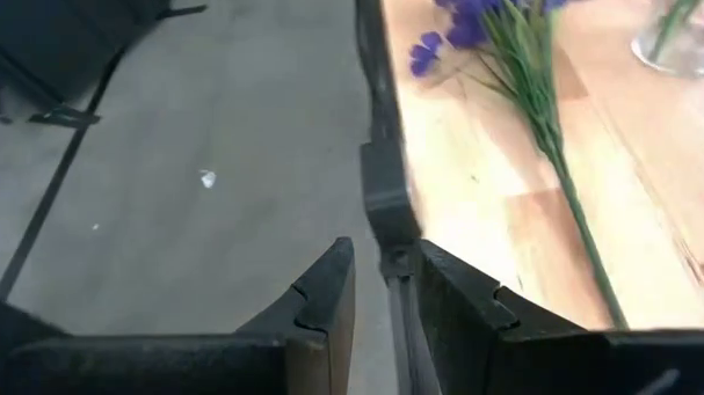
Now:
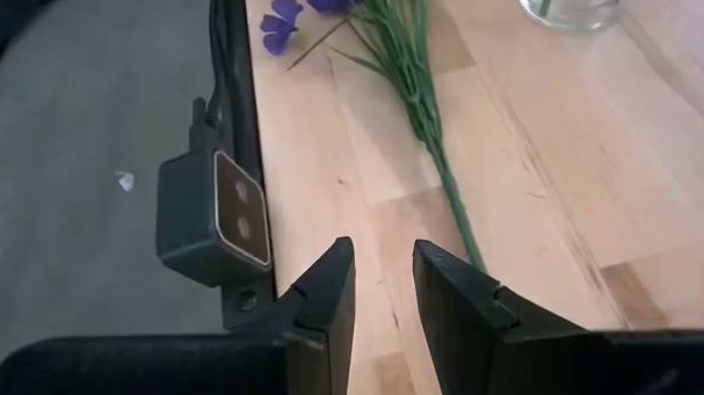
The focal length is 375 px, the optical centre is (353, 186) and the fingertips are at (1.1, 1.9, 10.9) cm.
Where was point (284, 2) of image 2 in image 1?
[431, 36]
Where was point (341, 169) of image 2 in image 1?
[473, 169]
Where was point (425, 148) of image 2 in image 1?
[546, 157]
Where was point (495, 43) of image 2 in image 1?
[608, 80]
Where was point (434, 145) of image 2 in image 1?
[556, 155]
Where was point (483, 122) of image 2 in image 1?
[595, 140]
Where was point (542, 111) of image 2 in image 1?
[649, 137]
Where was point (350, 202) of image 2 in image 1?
[481, 194]
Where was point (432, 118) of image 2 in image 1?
[555, 135]
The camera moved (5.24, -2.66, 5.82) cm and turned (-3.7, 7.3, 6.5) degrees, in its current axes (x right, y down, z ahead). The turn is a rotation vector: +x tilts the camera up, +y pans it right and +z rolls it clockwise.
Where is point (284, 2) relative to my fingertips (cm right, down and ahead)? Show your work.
In image 1: (431, 36)
Lens distortion: small
With the camera's turn undone = (431, 36) rotated by (3.7, -7.3, -6.5) degrees = (365, 4)
Parallax in x = 365 - 284 = 81 px
Pixels from centre = 365 - 353 = 12 px
Depth = (focal length * move right - pixels from centre * move ahead) / parallax = (375 * 5.24 - 12 * 5.82) / 81 = (1965 - 69.84) / 81 = 1895.16 / 81 = 23.4 cm
Right of the camera = (x - centre x) * depth / focal length = (284 - 353) * 23.4 / 375 = -4.3 cm
Down from the camera = (y - centre y) * depth / focal length = (2 - 186) * 23.4 / 375 = -11.5 cm
From the fingertips = (right, down, depth) - fingertips = (-4.3, -11.5, 23.4) - (1.1, 1.9, 10.9) = (-5.4, -13.4, 12.5) cm
Would closing now pinch that exact spot? no
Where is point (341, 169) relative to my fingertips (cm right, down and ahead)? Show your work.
In image 1: (473, 169)
Lens distortion: small
With the camera's turn undone = (473, 169) rotated by (3.7, -7.3, -6.5) degrees = (419, 135)
Parallax in x = 419 - 341 = 78 px
Pixels from centre = 419 - 353 = 66 px
Depth = (focal length * move right - pixels from centre * move ahead) / parallax = (375 * 5.24 - 66 * 5.82) / 78 = (1965 - 384.12) / 78 = 1580.88 / 78 = 20.3 cm
Right of the camera = (x - centre x) * depth / focal length = (341 - 353) * 20.3 / 375 = -0.6 cm
Down from the camera = (y - centre y) * depth / focal length = (169 - 186) * 20.3 / 375 = -0.9 cm
From the fingertips = (right, down, depth) - fingertips = (-0.6, -0.9, 20.3) - (1.1, 1.9, 10.9) = (-1.7, -2.8, 9.4) cm
Would closing now pinch that exact spot? no
